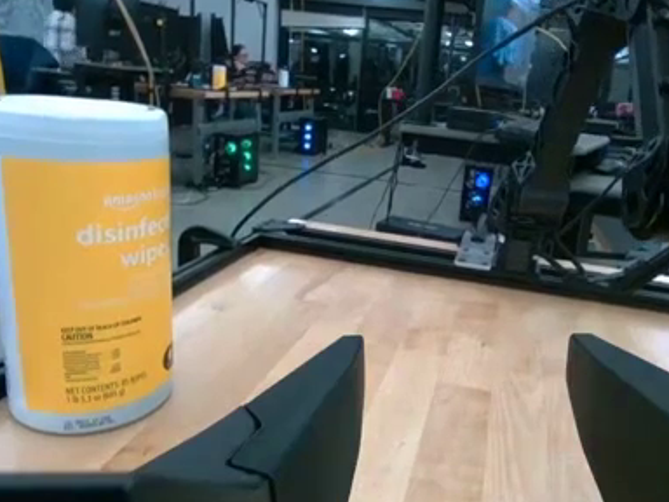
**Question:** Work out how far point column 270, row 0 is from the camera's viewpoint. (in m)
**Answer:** Maybe 5.653 m.

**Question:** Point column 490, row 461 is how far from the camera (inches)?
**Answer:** I'd say 15.4 in.

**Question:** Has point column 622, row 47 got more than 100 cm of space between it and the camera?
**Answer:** No.

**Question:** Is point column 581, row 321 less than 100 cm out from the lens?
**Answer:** Yes.

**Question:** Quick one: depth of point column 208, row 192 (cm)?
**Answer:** Looks like 485.1 cm.

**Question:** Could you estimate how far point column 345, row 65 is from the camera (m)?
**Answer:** 5.644 m or so.

